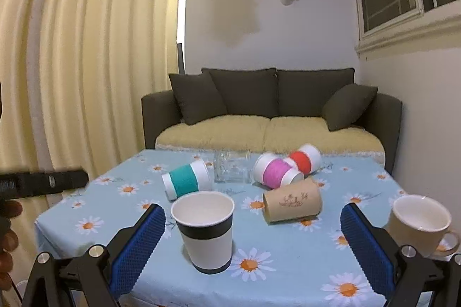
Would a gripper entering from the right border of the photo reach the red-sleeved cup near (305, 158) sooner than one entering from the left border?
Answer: Yes
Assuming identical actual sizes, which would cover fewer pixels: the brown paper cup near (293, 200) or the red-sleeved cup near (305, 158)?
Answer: The red-sleeved cup
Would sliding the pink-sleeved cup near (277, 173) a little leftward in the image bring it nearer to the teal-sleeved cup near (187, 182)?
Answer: Yes
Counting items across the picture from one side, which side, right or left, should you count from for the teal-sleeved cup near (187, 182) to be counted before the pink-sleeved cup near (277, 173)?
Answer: Left
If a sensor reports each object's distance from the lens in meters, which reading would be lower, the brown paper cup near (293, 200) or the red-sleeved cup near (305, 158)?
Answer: The brown paper cup
